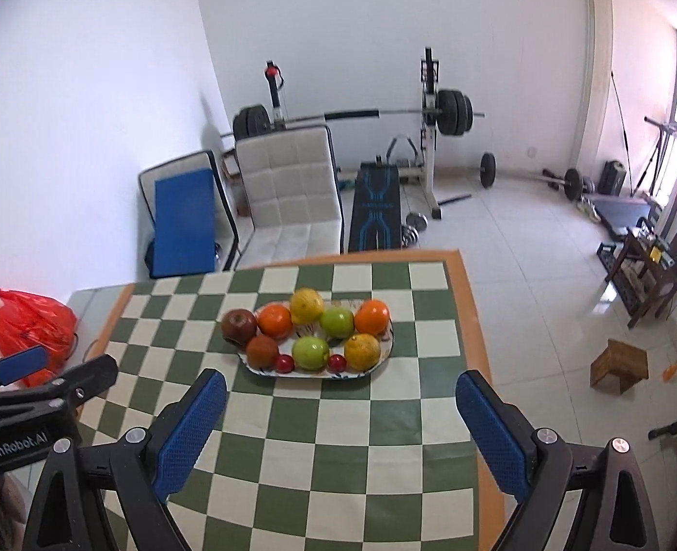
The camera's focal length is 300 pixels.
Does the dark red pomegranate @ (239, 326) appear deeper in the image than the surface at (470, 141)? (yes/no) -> No.
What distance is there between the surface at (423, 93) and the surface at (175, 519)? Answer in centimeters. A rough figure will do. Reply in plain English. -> I'd say 222cm.
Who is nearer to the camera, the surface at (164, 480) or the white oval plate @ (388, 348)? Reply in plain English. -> That's the surface at (164, 480).
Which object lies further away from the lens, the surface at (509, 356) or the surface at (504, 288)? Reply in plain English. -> The surface at (504, 288) is more distant.
